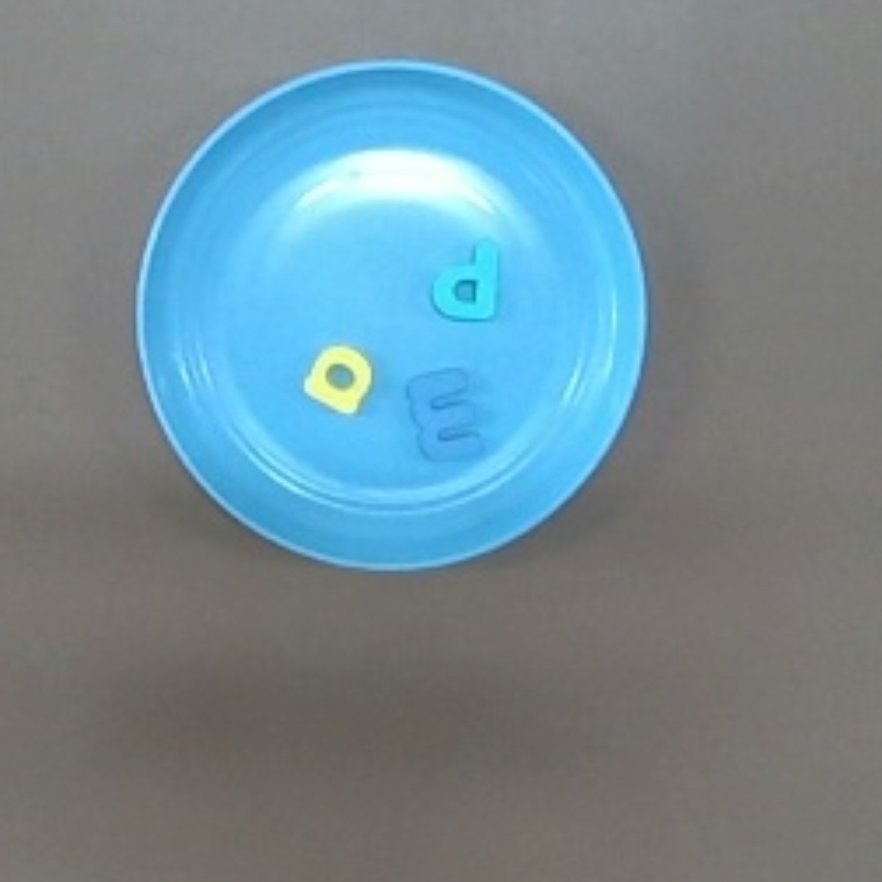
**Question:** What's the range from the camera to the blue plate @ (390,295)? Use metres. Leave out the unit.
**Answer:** 0.544

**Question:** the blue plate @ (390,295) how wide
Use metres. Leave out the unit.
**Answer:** 0.196

